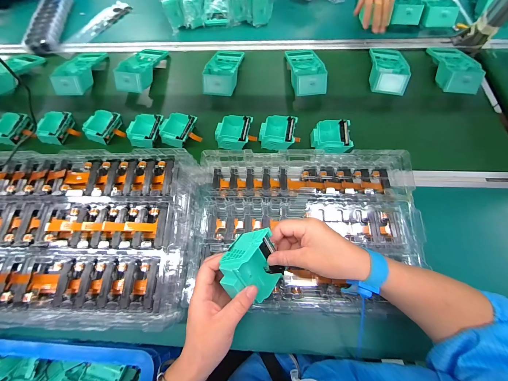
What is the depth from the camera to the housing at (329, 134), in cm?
50.6
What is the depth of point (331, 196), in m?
0.379
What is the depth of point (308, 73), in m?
0.578
